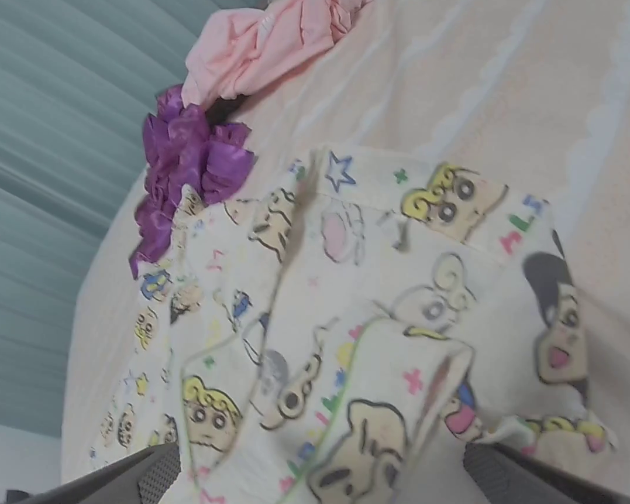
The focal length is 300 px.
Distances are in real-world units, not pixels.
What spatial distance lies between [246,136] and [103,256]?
0.88m

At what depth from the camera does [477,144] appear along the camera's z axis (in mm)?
144

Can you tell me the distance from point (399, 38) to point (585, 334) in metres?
0.28

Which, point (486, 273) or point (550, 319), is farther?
point (486, 273)

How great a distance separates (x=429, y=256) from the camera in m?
0.13

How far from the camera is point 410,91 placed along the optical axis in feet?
0.66

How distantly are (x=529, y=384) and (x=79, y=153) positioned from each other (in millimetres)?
1690

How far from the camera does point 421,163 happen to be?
0.14 meters

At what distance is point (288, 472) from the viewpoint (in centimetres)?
10.1

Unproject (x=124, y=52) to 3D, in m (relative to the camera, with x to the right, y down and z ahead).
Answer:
(-0.859, -0.941, 1.140)

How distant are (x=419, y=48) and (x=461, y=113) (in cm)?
10.4

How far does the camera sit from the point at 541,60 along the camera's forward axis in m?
0.14

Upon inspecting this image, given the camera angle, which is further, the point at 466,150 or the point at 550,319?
the point at 466,150

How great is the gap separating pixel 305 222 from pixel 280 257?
0.096ft

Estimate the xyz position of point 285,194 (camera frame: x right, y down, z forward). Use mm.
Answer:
(-18, -35, 186)

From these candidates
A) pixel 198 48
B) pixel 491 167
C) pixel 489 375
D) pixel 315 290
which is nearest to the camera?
pixel 489 375

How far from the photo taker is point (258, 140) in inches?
14.01

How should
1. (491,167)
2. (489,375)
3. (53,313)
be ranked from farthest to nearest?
(53,313), (491,167), (489,375)

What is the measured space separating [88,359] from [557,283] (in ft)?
2.49

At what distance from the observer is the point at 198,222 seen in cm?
26.7

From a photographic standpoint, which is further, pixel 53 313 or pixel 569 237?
pixel 53 313

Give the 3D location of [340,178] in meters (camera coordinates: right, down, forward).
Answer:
(0.015, -0.043, 0.178)

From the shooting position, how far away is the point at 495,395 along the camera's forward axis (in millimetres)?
73
